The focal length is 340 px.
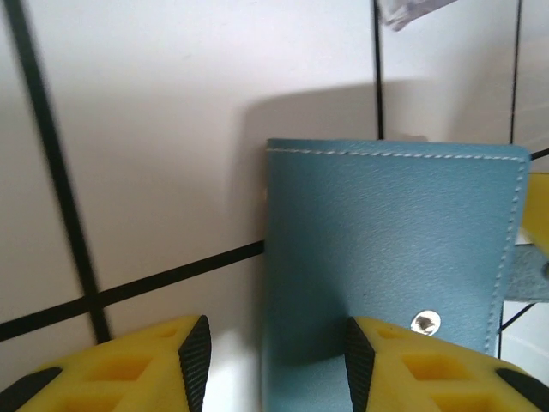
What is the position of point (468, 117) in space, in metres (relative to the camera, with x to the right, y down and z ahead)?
(0.087, -0.041, 0.150)

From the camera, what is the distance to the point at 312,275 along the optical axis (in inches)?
3.60

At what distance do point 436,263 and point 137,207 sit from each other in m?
0.082

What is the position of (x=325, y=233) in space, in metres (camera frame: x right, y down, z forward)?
(0.014, 0.007, 0.089)

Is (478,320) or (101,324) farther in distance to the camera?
(478,320)

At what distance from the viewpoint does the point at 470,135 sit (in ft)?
0.503

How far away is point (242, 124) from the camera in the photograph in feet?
0.302

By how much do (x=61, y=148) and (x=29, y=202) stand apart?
13 millimetres

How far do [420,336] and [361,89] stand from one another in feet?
0.257

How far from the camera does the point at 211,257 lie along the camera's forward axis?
0.305 feet

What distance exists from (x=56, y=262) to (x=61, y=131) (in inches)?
1.10

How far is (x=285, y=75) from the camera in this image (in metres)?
0.097

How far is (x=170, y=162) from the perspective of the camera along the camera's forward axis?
83 millimetres

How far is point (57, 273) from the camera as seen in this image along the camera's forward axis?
2.90 inches

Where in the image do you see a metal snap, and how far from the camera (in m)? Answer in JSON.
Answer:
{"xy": [422, 322], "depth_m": 0.100}

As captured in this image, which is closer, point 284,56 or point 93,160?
point 93,160

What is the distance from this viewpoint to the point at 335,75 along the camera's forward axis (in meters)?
0.107
